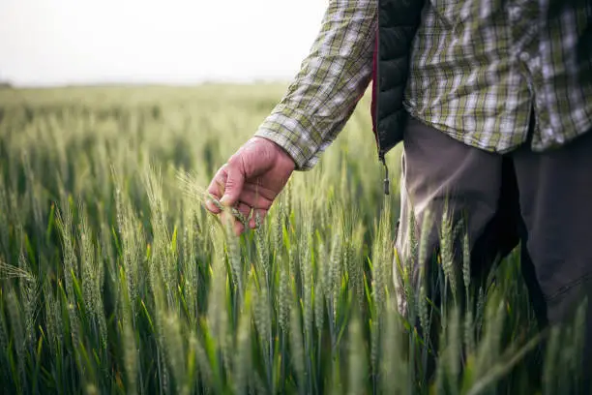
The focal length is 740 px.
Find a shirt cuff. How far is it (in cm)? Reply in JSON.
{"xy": [291, 139], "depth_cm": 119.9}
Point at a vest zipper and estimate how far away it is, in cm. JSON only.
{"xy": [376, 93], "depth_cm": 115.2}
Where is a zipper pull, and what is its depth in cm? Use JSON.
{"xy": [386, 176], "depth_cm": 123.6}
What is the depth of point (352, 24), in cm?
117.9
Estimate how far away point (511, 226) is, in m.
1.14
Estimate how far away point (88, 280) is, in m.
1.09
